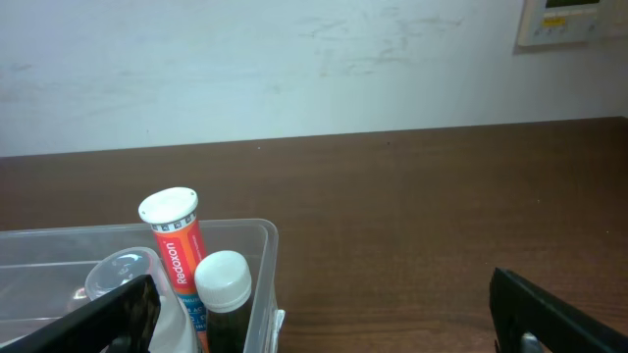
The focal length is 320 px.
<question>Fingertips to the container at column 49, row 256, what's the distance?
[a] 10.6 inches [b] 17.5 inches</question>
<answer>a</answer>
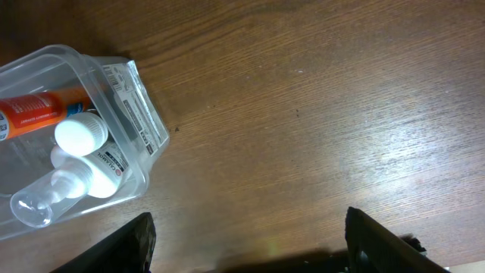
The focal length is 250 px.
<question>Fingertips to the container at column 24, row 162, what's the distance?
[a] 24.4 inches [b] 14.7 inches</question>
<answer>b</answer>
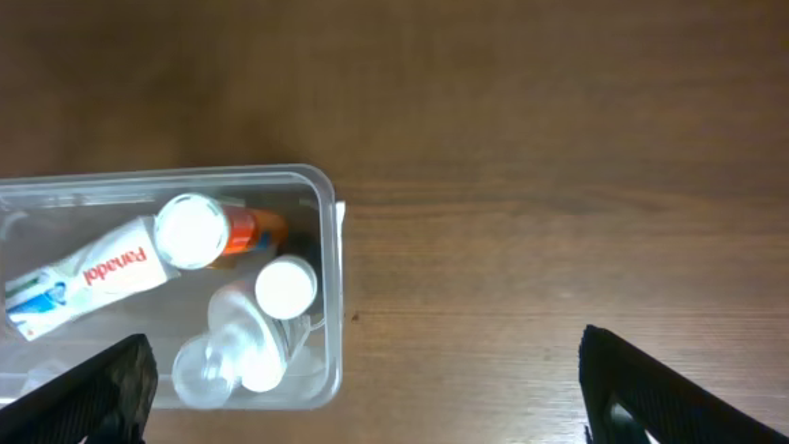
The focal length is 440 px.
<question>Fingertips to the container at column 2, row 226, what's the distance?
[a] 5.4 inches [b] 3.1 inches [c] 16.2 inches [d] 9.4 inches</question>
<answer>c</answer>
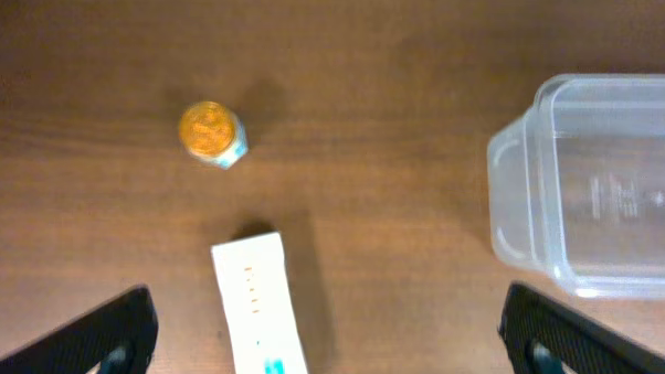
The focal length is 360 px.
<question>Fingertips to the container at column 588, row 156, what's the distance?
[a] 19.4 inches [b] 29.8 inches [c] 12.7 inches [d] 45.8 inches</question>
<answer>c</answer>
